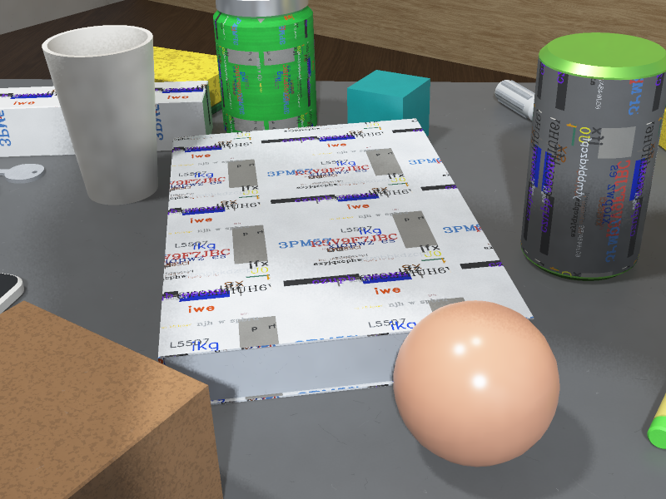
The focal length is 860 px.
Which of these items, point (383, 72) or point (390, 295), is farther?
point (383, 72)

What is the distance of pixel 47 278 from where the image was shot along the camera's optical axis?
0.493 metres

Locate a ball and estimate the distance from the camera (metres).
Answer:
(476, 383), 0.317 metres

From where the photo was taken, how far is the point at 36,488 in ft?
0.882

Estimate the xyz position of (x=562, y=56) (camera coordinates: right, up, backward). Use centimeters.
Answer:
(11.5, 9.7, -42.9)

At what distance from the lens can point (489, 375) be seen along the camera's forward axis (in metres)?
0.317

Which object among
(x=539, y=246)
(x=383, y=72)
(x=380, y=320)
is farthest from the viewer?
(x=383, y=72)

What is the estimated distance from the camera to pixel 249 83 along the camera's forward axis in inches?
24.34

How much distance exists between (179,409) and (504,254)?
25.8 centimetres

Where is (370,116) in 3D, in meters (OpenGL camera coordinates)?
(0.027, 0.097, -0.622)

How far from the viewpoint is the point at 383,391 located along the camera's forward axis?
0.398m

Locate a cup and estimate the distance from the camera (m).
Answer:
(108,108), 0.530 m

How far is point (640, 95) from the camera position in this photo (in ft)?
1.365

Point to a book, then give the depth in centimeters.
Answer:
(313, 257), 44.4 centimeters

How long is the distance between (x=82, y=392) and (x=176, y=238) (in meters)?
0.168

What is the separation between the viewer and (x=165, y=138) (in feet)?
2.094

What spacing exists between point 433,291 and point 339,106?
336 mm

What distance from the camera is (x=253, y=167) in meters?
0.542

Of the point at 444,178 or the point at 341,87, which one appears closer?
the point at 444,178

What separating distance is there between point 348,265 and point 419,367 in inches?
4.59

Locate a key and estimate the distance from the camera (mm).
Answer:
(23, 173), 610 mm
